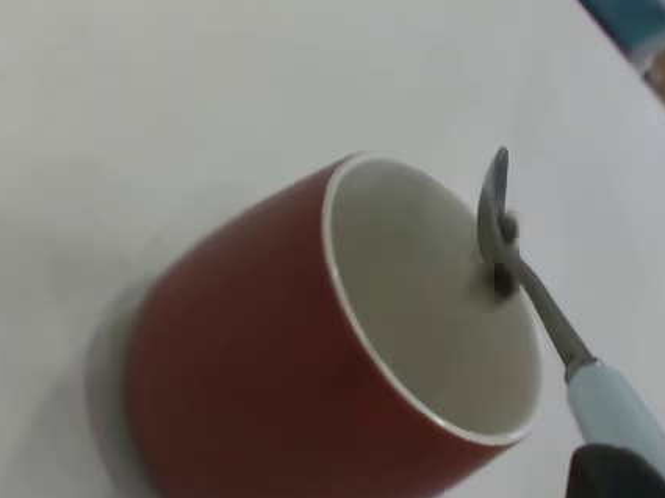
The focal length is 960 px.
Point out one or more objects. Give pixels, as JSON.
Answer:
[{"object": "spoon", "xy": [546, 310]}]

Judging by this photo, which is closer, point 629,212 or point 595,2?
point 629,212

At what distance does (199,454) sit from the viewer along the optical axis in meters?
0.232

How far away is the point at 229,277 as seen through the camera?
0.226 metres

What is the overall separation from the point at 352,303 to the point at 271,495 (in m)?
0.070

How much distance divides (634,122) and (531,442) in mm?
354

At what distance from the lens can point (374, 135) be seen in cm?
42.7

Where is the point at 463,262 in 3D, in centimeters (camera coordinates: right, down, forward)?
(3.6, 0.4, 26.7)

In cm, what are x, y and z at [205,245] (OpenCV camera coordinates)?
(-3.3, -0.1, 24.8)

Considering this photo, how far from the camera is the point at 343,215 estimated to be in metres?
0.257

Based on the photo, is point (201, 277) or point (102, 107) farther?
point (102, 107)

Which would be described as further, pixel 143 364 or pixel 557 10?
pixel 557 10

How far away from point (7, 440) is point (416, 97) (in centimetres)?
29.2

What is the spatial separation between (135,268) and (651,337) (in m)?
0.334

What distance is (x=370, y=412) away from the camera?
8.17 inches

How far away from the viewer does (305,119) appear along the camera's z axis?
0.395m

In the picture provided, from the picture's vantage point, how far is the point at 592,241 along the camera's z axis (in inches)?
20.96

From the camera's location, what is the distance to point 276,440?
0.219m
